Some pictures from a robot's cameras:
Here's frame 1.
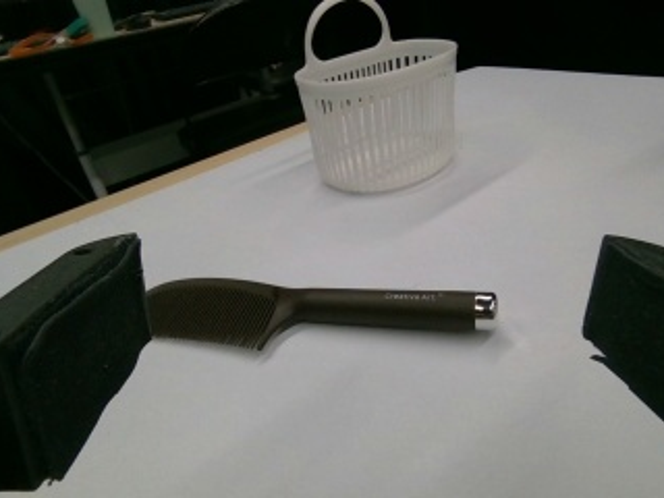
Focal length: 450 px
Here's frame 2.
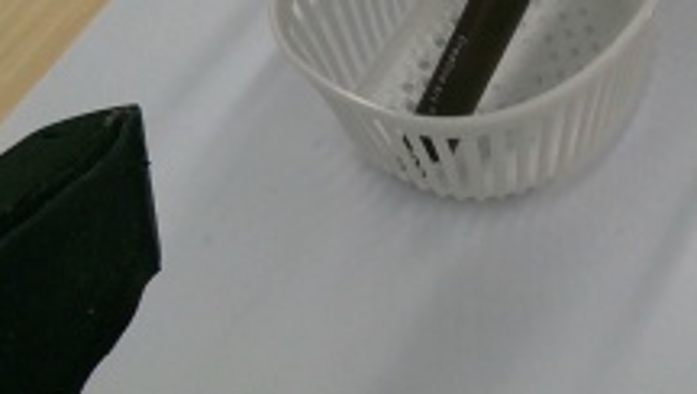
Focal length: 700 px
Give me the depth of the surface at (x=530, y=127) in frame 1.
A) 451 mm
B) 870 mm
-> A) 451 mm
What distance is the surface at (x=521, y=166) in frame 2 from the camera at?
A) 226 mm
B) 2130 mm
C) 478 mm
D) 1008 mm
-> A) 226 mm
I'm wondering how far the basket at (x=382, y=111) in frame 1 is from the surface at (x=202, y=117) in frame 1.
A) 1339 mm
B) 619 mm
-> A) 1339 mm
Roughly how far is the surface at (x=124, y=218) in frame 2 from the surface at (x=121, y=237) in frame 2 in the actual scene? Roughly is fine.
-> 2 mm
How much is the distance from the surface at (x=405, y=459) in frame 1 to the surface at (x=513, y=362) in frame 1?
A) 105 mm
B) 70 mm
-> B) 70 mm
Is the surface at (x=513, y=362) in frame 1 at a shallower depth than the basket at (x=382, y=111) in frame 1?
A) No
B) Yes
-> B) Yes
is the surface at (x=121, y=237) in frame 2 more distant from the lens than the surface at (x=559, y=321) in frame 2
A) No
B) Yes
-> A) No
